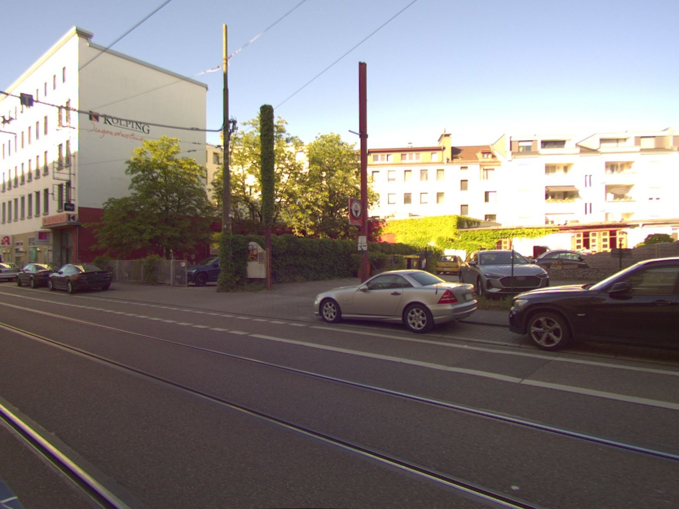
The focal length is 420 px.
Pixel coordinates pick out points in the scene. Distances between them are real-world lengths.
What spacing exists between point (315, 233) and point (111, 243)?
1993 centimetres

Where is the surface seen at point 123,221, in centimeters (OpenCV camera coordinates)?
(-1435, -212, 2718)

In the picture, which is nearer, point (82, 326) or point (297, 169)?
point (82, 326)

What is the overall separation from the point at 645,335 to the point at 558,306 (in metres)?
1.19

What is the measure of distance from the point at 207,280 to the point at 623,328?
1966 centimetres

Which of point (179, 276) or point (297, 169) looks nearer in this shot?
point (179, 276)

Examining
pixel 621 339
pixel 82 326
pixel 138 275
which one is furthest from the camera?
pixel 138 275

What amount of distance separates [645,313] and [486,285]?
5991 millimetres

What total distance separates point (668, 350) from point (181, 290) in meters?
18.6

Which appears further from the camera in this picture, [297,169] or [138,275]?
[297,169]

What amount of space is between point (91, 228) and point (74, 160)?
16.4ft

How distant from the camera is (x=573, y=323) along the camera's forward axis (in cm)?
726

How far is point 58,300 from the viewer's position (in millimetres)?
17437

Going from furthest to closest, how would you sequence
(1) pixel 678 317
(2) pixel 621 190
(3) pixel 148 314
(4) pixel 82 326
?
(2) pixel 621 190 > (3) pixel 148 314 > (4) pixel 82 326 > (1) pixel 678 317

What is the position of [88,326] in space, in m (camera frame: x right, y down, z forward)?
(-5.92, 1.65, 9.59)

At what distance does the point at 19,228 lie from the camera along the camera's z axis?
124 feet

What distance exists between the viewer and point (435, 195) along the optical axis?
188ft

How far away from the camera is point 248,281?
18.9m

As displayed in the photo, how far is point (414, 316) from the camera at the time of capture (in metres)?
9.16

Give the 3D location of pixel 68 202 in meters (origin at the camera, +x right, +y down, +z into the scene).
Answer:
(-19.70, -3.65, 29.53)

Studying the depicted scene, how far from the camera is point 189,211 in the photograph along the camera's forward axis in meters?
30.8

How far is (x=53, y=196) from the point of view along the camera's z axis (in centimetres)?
3250

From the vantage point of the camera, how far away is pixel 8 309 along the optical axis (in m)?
13.2
